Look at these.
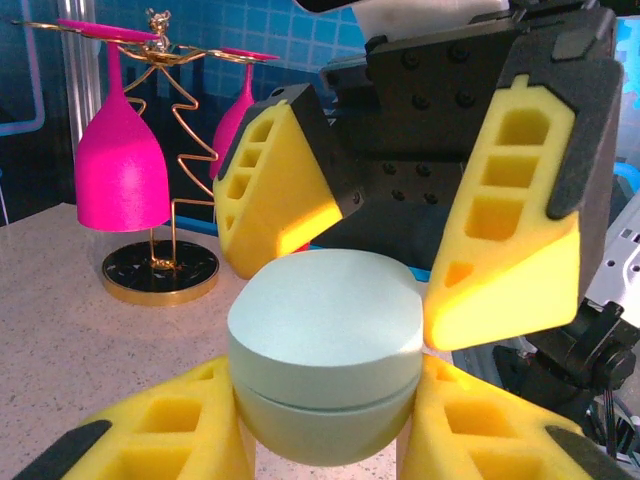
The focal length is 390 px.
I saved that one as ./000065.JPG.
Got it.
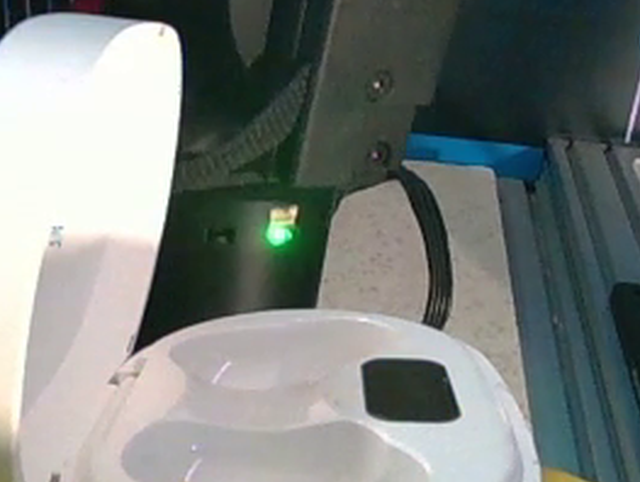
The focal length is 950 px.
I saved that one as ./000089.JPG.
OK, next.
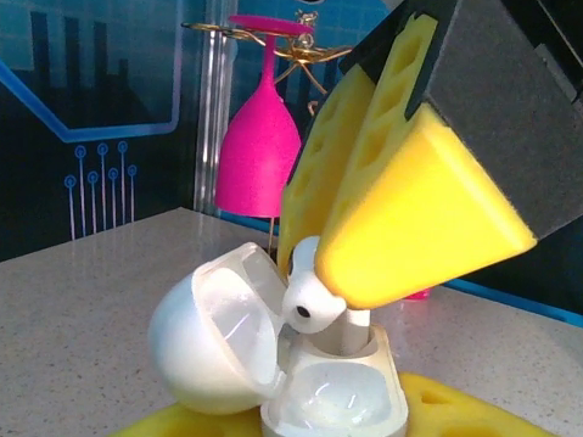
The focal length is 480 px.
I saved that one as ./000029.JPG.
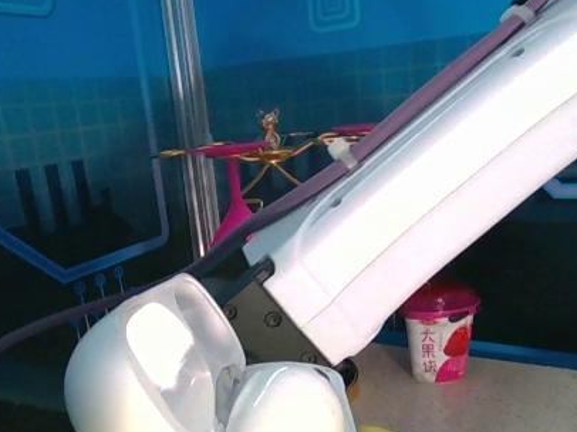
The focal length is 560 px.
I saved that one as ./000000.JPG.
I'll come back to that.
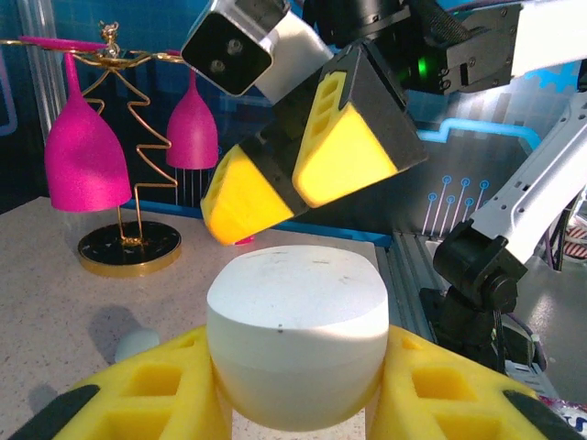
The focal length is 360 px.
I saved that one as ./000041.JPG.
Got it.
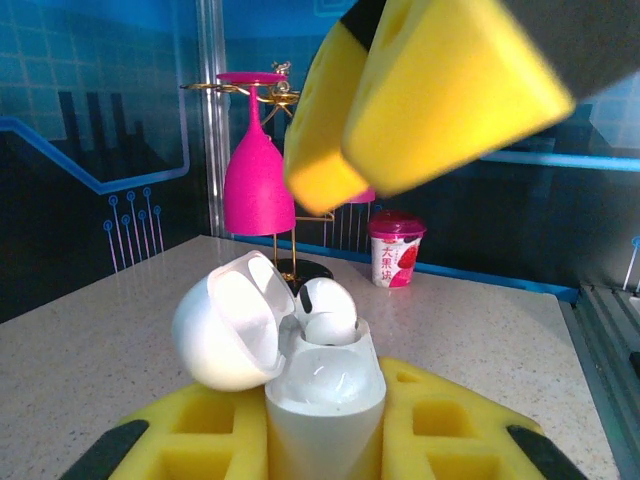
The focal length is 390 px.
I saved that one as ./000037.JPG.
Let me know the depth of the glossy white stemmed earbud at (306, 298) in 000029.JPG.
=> About 3.6 inches.
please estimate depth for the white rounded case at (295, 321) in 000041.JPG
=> Its depth is about 2.6 inches.
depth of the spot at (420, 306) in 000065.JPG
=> Depth: 3.1 inches.
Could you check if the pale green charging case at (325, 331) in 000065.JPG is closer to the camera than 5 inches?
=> Yes
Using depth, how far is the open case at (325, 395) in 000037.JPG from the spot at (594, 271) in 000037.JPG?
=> Best guess: 29.3 inches.
